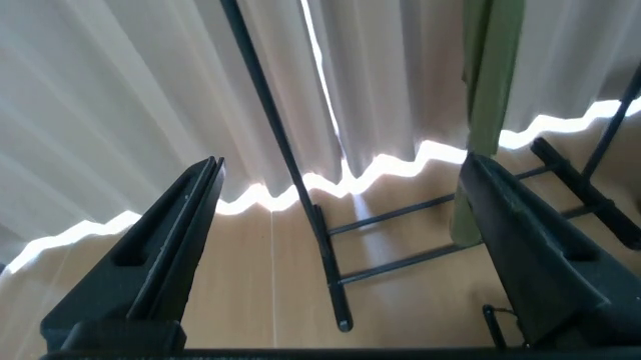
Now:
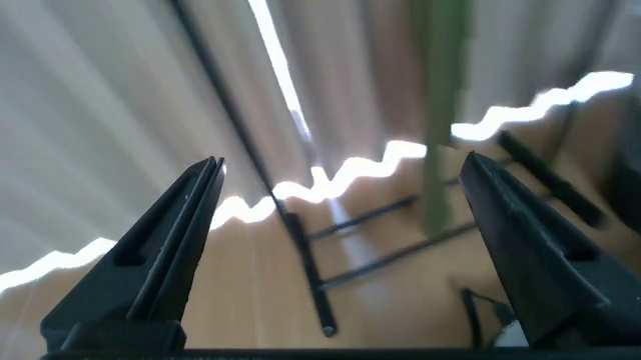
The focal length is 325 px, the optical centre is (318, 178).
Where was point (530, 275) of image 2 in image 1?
on the gripper
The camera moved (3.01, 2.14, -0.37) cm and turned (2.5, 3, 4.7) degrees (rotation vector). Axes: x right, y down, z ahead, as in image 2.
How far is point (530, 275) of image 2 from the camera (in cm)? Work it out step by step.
Match in image 1: it moves with the camera, so can't triangulate
Depth by eye ≈ 13.5 cm
